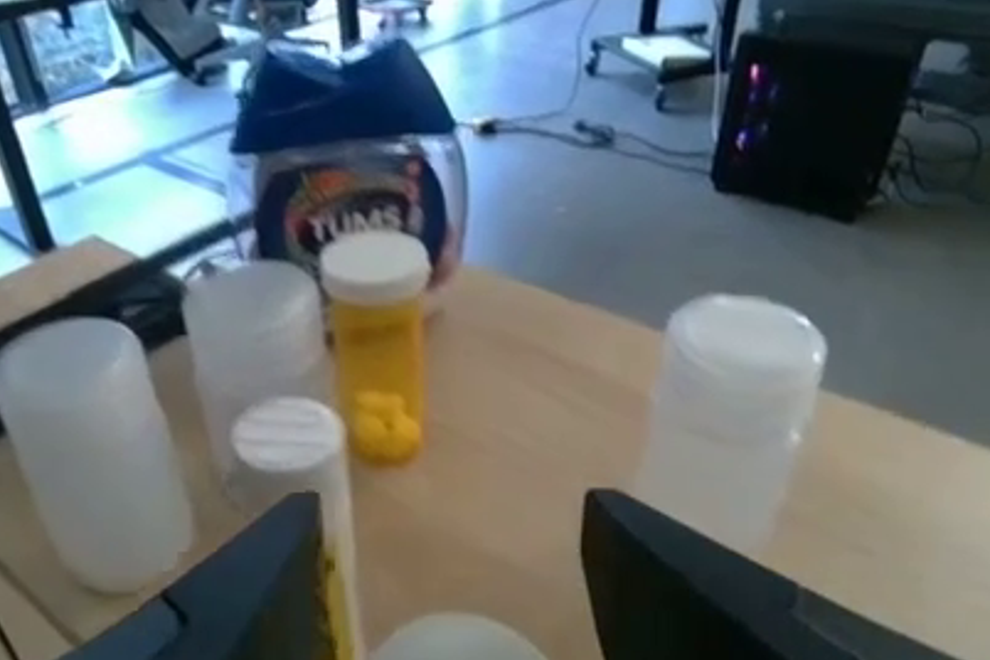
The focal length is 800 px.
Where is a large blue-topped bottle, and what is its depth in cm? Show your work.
Pixel: (343, 139)
Edge pixels: (235, 167), (464, 167)
Size in the image = 464 - 235 = 229 px
True size ~ 7.2 cm
Depth = focal length * true size / size in the image = 800 * 7.2 / 229 = 25.2 cm
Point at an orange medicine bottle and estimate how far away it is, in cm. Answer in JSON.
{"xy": [378, 259], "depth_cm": 19.8}
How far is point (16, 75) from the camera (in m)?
3.448
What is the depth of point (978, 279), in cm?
212.0
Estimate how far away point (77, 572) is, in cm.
19.6
